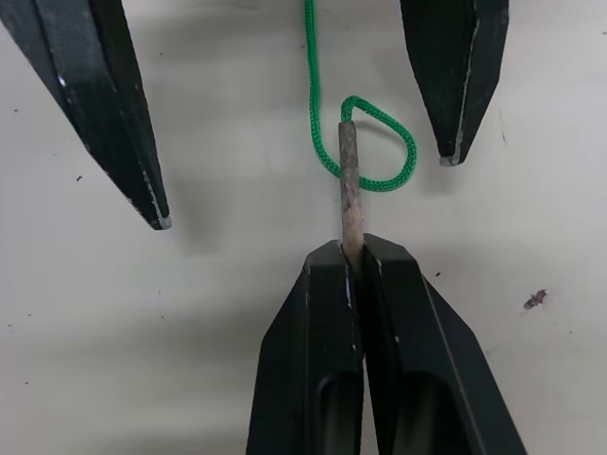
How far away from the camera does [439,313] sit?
67mm

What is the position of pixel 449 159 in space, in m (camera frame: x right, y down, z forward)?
(0.032, -0.015, 0.087)

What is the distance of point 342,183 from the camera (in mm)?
102

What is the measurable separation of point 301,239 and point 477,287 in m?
0.046

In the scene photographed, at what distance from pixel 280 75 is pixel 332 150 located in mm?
27

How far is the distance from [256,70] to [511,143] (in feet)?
0.245

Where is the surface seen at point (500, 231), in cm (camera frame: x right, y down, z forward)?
(5.2, 0.1, 10.4)

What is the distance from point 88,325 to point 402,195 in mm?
85

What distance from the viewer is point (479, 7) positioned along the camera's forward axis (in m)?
0.072

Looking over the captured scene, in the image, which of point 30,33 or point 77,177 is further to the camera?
point 77,177

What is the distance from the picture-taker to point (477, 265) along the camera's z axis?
102 mm

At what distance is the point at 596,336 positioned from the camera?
0.099m

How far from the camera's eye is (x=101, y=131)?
0.226 feet

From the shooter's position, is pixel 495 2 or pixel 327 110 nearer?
pixel 495 2

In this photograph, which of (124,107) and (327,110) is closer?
(124,107)

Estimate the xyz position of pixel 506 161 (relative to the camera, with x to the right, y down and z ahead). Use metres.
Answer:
(0.056, -0.018, 0.109)

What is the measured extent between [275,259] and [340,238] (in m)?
0.017

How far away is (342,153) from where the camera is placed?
104 millimetres

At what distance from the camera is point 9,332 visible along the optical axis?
98mm

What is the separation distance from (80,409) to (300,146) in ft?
0.273

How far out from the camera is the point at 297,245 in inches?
4.01
